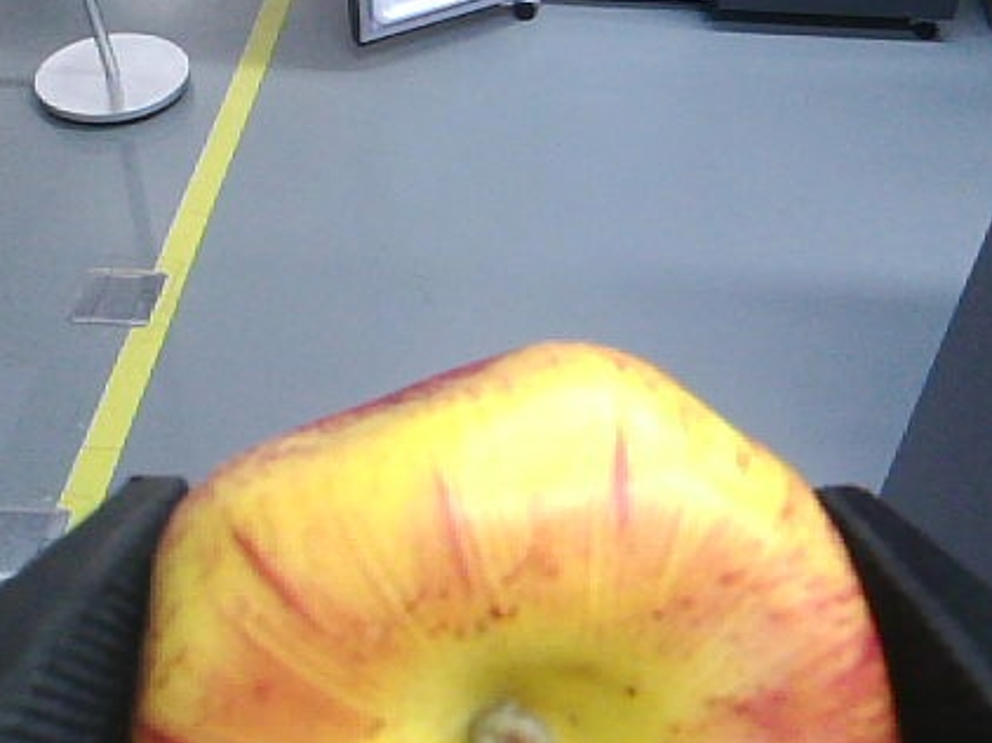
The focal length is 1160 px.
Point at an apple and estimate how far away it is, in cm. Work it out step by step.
Location: (511, 619)
Opposite edges: (151, 610), (868, 610)
Size in the image = 868 − 151 = 717 px
Actual size ≈ 5.9 cm
Depth = focal length × actual size / size in the image = 1160 × 5.9 / 717 = 9.5 cm
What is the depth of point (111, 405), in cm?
159.7
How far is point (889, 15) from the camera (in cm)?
233.5
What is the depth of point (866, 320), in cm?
174.9
